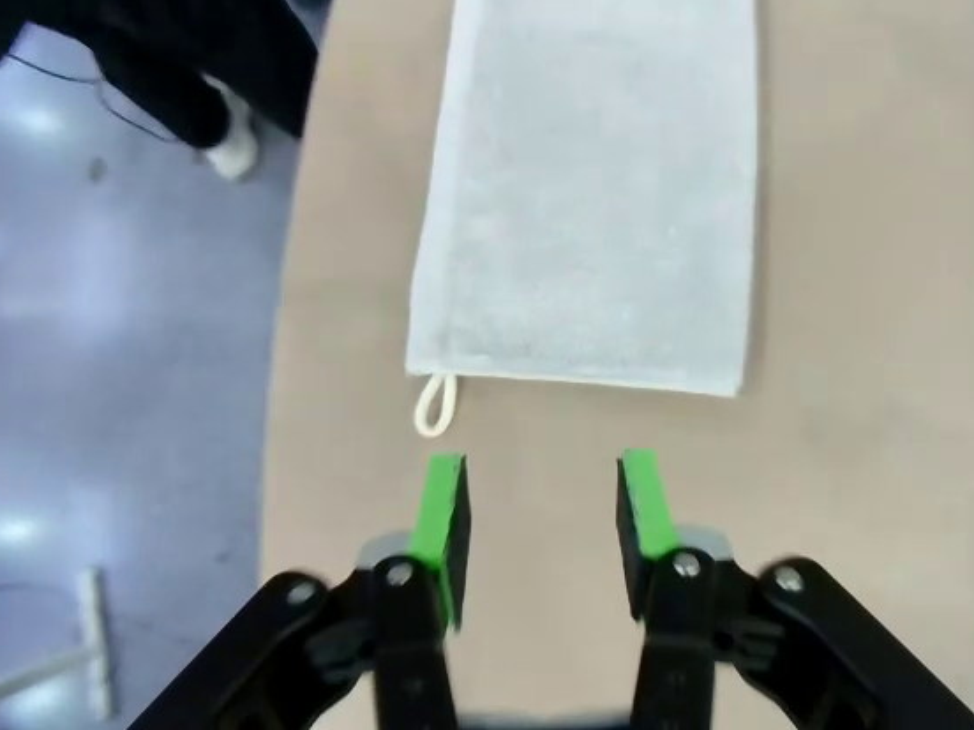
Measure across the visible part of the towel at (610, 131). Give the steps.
Actual span: about 17.8 cm
Edge pixels: (438, 119), (757, 142)
Apparent span = sqrt((757 - 438)^2 + (142 - 119)^2) = 320 px
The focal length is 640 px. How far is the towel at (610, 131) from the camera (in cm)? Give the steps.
Distance = focal length * actual span / apparent span = 640 * 17.8 / 320 = 35.6 cm
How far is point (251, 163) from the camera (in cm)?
137.5
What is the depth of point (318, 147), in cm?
36.6
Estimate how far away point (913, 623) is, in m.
0.285
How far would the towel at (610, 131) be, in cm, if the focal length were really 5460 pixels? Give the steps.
Distance = focal length * actual span / apparent span = 5460 * 17.8 / 320 = 303.7 cm
